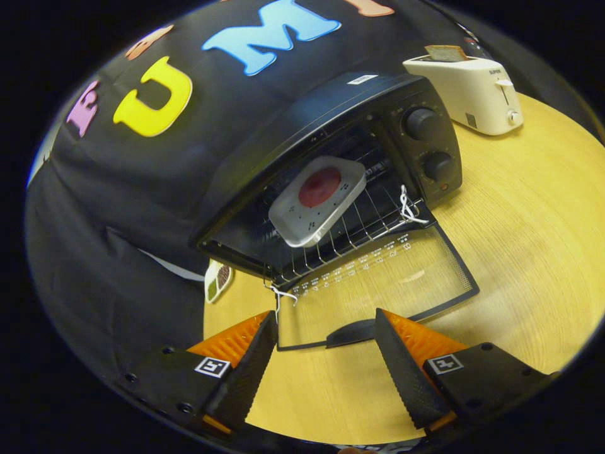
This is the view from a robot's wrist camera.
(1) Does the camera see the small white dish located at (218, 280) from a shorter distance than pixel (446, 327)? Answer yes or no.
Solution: no
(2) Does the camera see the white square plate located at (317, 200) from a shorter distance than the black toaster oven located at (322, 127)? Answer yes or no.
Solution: no
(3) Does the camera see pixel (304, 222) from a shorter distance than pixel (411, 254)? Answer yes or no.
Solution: no
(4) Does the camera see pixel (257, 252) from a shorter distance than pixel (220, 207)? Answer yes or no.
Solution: no
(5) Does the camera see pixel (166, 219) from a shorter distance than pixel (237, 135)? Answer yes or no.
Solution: no
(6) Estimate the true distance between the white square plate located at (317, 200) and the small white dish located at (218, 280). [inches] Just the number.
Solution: 16.3
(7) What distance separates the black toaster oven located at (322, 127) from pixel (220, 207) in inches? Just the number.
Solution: 5.3
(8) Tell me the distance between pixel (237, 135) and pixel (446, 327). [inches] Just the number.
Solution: 27.8
